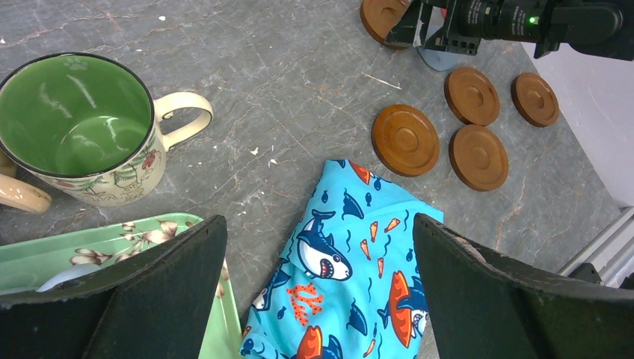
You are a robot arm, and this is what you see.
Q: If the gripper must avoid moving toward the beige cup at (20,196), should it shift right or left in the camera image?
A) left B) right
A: B
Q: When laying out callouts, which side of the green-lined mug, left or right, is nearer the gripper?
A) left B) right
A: B
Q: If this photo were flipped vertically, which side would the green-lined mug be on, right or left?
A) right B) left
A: B
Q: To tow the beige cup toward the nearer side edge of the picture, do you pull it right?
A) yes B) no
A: B
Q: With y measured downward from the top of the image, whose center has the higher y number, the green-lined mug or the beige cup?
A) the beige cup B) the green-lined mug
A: A
